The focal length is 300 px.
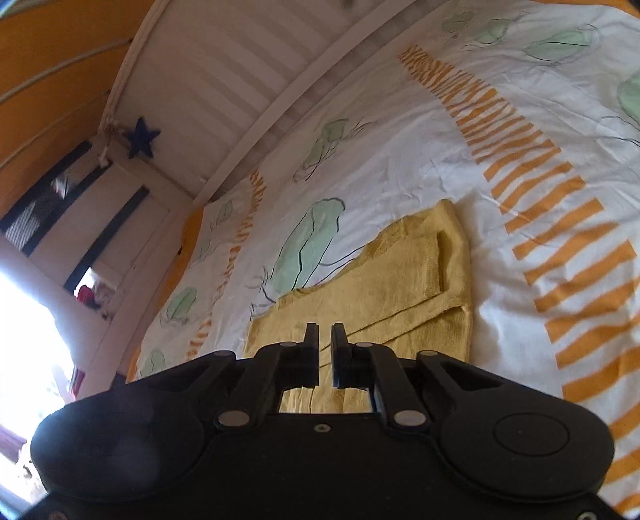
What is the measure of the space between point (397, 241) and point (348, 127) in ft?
2.086

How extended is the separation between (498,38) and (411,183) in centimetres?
46.5

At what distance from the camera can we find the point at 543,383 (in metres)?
0.151

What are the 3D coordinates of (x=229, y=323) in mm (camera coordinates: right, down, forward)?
(-235, 154, 712)

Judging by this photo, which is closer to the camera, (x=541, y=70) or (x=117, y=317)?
(x=541, y=70)

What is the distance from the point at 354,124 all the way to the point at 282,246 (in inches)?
17.20

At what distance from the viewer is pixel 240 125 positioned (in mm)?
1279

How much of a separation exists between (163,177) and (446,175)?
1613 mm

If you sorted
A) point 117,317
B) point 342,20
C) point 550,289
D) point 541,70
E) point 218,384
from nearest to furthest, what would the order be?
point 218,384 → point 550,289 → point 541,70 → point 342,20 → point 117,317

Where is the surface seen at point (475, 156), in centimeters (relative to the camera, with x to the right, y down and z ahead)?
(19.9, -13.9, 33.8)

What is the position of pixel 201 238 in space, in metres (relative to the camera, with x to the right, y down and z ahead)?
(-0.590, -0.116, 1.356)

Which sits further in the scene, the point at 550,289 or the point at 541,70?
the point at 541,70

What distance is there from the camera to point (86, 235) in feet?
3.485

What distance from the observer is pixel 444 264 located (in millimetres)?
292

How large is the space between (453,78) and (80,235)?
1.524m

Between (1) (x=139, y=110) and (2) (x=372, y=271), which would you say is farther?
(1) (x=139, y=110)

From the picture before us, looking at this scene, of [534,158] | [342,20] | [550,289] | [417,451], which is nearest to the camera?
[417,451]

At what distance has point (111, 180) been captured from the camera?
4.101 feet

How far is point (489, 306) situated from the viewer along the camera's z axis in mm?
226

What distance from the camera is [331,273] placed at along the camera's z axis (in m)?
0.483

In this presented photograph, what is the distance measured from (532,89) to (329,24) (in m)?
0.951

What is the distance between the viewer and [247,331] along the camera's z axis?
1.984 feet

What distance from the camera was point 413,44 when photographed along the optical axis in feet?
2.720
